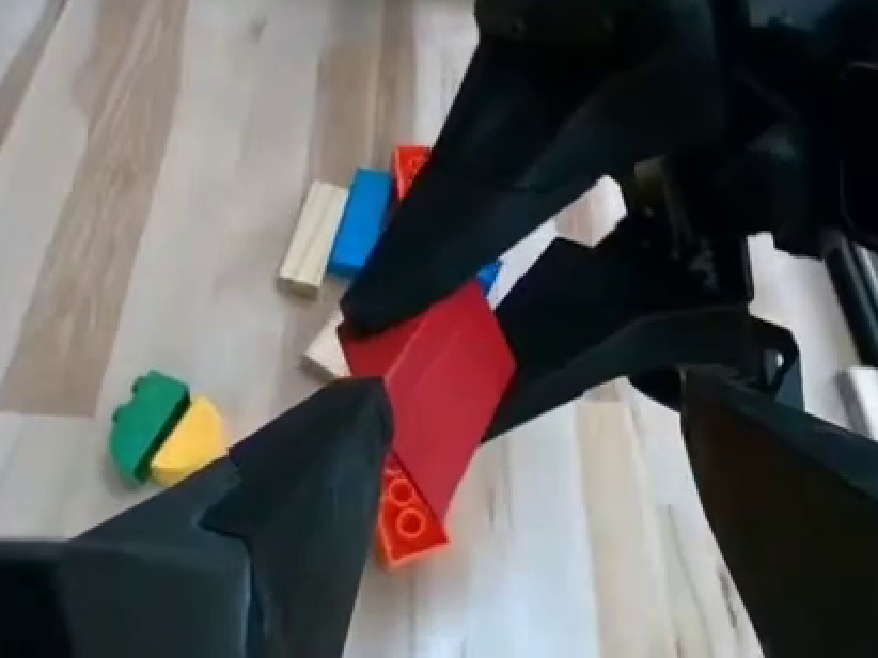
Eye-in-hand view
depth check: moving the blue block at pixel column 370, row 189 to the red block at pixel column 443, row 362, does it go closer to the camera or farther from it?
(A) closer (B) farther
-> (A) closer
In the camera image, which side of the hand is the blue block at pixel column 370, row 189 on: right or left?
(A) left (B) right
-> (A) left
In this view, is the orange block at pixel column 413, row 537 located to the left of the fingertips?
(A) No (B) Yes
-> (B) Yes
